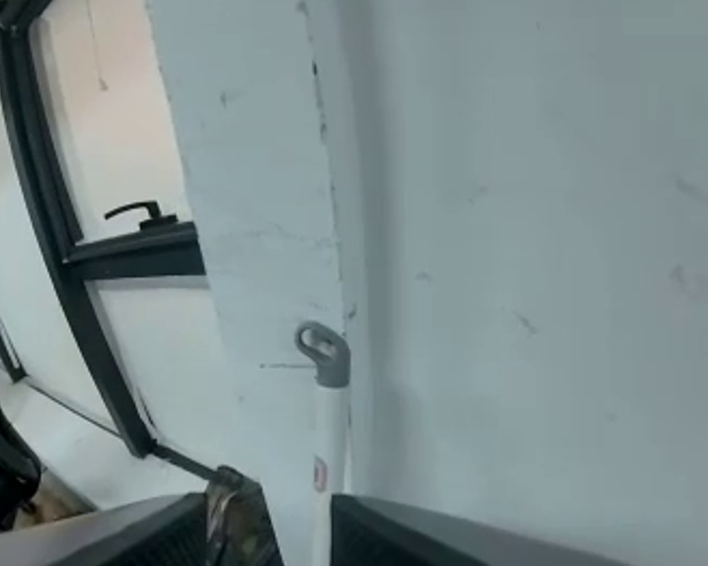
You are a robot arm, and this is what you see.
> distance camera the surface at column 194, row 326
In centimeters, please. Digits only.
72.6
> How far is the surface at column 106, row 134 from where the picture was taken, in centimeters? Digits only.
62.6
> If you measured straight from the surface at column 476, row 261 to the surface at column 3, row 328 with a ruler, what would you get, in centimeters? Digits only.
280.9
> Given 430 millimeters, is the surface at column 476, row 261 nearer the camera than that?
Yes
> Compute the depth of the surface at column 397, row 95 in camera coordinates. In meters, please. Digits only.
0.185
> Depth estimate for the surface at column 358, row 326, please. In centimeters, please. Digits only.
21.4
